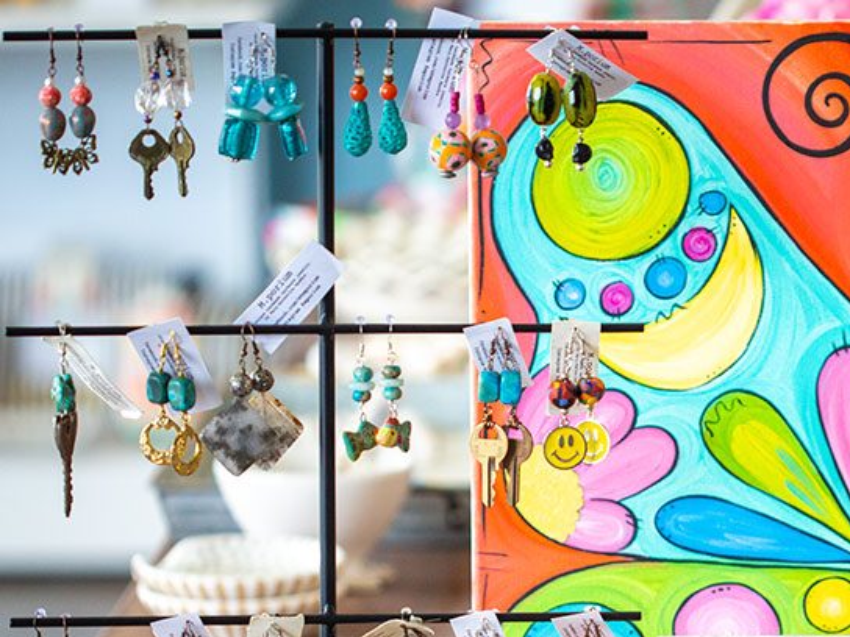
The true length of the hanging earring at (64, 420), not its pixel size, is 0.09 metres.
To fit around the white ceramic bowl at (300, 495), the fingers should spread 0.12 metres.
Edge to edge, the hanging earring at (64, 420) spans 0.01 metres.
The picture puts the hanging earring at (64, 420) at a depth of 1.42 metres.
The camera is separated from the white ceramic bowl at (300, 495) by 2.11 metres.
